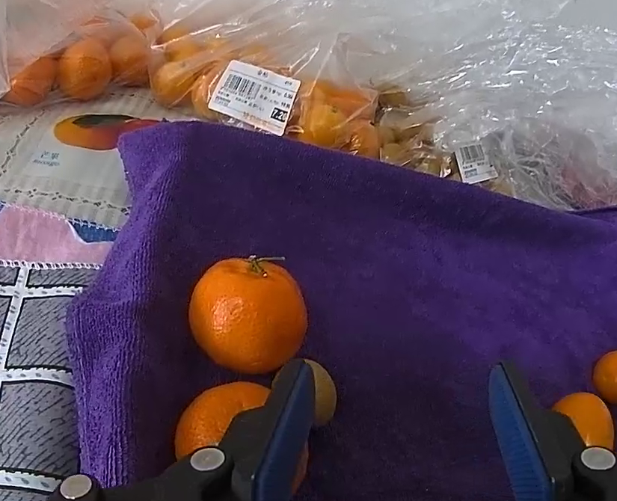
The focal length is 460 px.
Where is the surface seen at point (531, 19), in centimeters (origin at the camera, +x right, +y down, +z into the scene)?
(16.1, -17.9, 28.7)

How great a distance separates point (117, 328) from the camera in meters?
0.13

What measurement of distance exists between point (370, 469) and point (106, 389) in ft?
0.32

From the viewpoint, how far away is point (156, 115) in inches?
11.23

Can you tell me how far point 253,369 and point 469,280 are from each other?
15.0cm

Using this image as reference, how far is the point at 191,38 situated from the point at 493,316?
0.26 metres

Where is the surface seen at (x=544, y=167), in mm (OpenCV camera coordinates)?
(170, -62, 301)

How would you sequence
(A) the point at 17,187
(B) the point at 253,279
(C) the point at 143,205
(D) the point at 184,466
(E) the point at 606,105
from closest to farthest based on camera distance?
1. (D) the point at 184,466
2. (B) the point at 253,279
3. (C) the point at 143,205
4. (A) the point at 17,187
5. (E) the point at 606,105

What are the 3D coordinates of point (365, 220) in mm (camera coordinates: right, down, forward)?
(31, -16, 250)

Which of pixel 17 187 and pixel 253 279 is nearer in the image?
pixel 253 279

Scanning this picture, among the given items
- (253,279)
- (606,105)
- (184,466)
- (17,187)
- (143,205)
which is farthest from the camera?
(606,105)

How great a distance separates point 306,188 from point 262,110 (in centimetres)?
7.9

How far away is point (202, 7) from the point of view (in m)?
0.27

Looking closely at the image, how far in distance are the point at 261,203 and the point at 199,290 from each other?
0.250 feet

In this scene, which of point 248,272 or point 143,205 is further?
point 143,205

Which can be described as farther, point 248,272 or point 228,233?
point 228,233

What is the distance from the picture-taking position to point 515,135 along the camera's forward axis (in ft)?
0.94

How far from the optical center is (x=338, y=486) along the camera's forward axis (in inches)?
5.76

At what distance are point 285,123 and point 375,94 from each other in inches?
2.84

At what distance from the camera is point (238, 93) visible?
11.13 inches

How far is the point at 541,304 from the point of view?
253 millimetres

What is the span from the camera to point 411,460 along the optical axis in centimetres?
16.2

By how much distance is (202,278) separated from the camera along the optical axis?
0.521ft
